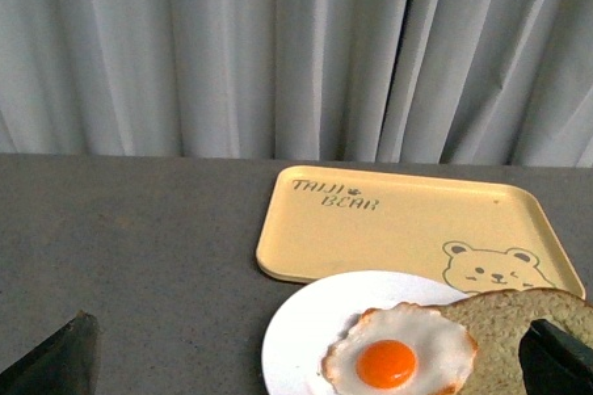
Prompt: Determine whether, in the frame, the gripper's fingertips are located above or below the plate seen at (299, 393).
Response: above

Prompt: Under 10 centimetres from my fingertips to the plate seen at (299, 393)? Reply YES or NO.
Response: NO

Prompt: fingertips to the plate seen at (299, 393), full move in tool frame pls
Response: 2.0 centimetres to the right, 22.1 centimetres down, 18.3 centimetres forward

